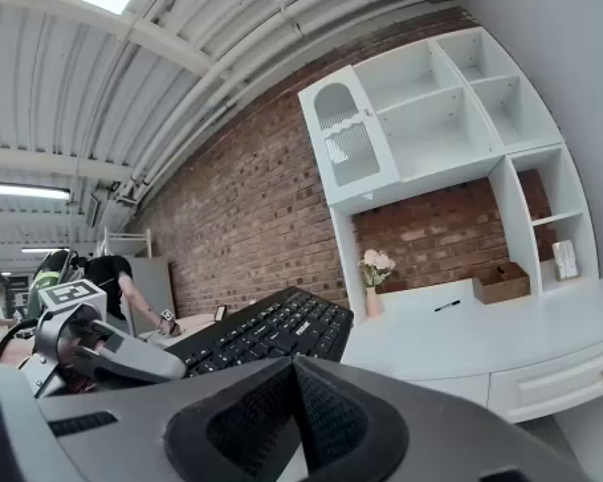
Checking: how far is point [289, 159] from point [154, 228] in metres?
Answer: Approximately 2.409m.
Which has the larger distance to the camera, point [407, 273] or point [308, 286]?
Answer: Point [308, 286].
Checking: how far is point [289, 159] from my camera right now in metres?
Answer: Approximately 1.355m.
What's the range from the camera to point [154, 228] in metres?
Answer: Approximately 2.536m.
